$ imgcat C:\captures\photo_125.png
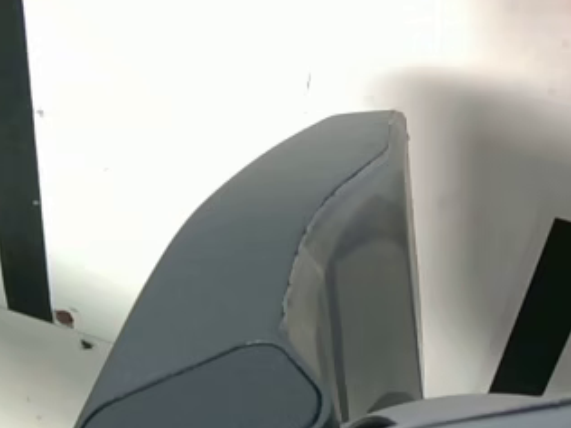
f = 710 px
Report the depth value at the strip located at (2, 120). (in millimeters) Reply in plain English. The strip located at (2, 120) sits about 251 millimeters away.
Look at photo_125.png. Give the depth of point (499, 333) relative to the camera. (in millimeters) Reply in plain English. Close to 228 millimeters.
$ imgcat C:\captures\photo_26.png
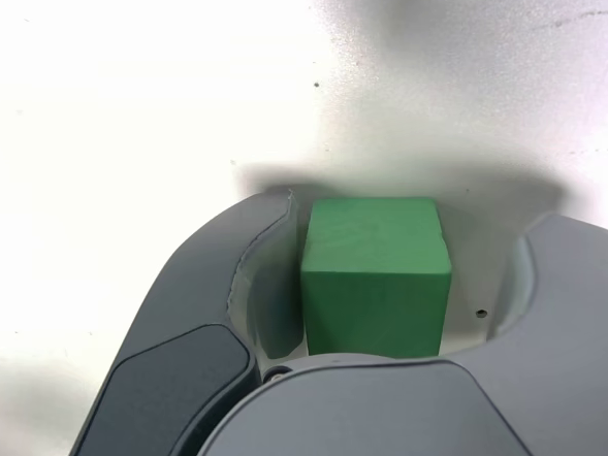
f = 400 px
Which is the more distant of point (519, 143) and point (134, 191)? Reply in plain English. It would be point (134, 191).
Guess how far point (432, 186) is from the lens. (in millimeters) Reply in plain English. Roughly 131 millimeters from the viewpoint.
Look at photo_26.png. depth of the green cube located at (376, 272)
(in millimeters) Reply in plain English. 102 millimeters or so.
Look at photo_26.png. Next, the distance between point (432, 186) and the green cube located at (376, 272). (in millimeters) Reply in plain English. That's roughly 45 millimeters.
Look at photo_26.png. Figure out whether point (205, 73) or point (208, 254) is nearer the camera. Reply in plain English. Closer: point (208, 254)
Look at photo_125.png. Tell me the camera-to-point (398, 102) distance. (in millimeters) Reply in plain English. It's roughly 198 millimeters from the lens.
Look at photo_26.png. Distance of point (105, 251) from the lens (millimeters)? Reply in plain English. About 166 millimeters.
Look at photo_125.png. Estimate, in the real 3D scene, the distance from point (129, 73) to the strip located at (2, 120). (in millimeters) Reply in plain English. My estimate is 55 millimeters.
